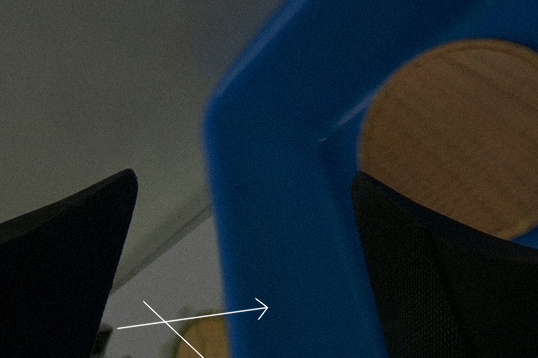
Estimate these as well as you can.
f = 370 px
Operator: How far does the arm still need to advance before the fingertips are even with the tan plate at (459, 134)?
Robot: 12 cm.
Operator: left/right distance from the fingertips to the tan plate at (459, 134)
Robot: Right: 18 cm.
